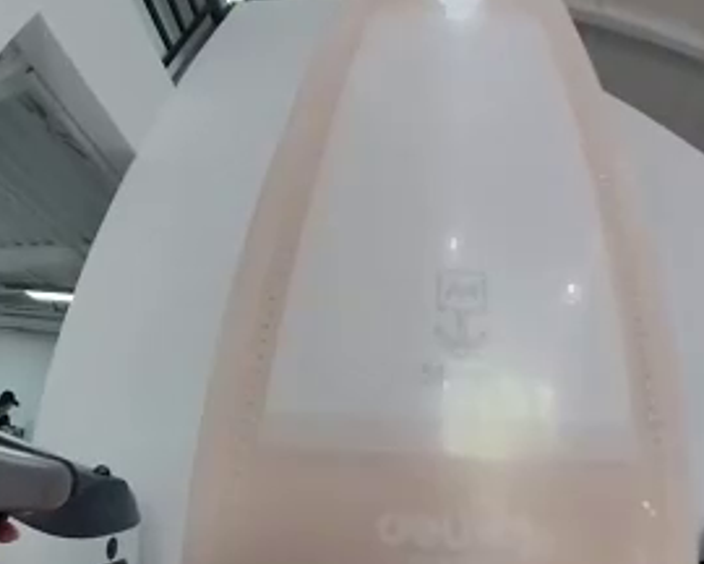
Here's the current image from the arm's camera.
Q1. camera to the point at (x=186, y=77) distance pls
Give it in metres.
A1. 2.00 metres

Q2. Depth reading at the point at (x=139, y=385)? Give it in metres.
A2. 1.21 metres

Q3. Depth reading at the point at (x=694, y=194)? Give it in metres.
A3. 1.32 metres

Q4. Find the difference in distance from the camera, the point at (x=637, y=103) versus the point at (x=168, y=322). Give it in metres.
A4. 2.40 metres

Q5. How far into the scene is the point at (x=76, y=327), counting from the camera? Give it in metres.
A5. 1.37 metres

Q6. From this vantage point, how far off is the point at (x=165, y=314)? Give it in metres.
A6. 1.32 metres

